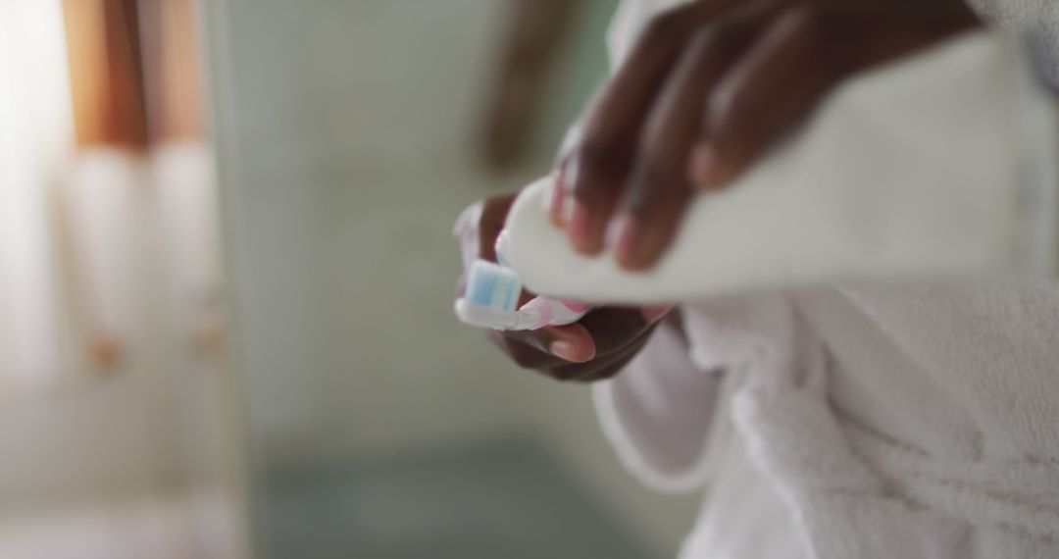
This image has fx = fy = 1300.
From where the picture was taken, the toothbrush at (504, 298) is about 62 centimetres away.
